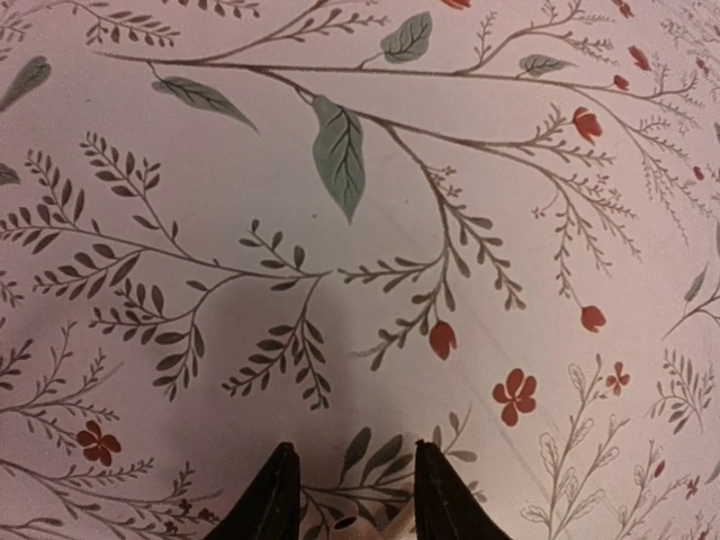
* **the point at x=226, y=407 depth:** 9.6 cm
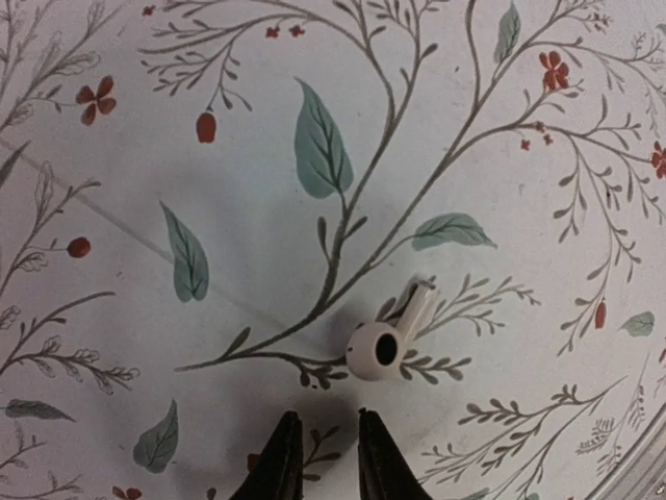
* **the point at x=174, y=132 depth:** 8.4 cm
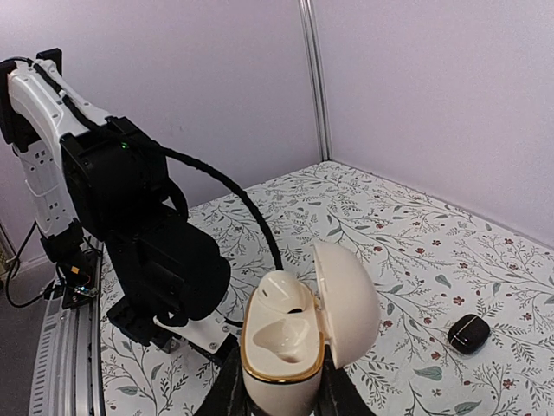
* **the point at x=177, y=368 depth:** 32.1 cm
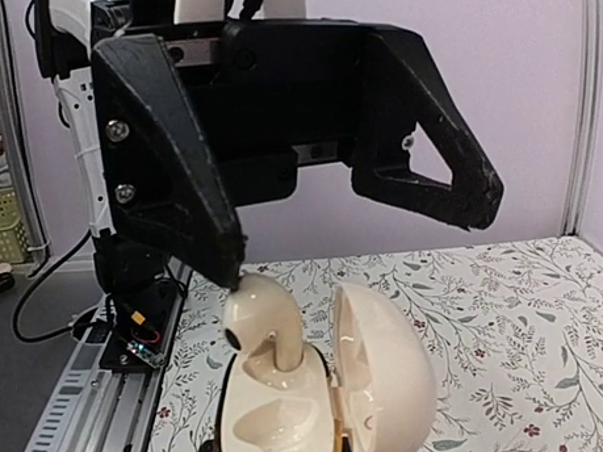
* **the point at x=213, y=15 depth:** 13.7 cm
